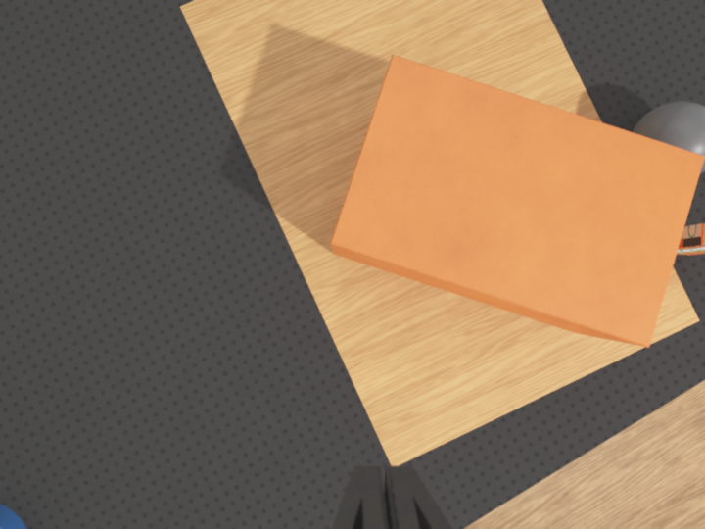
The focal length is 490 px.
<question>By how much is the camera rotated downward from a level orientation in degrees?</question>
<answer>about 87 deg</answer>
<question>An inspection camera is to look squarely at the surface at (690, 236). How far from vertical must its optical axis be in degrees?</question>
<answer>about 90 deg</answer>
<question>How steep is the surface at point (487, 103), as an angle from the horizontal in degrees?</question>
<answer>about 0 deg</answer>
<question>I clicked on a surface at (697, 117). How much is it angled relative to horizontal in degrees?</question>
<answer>about 21 deg</answer>
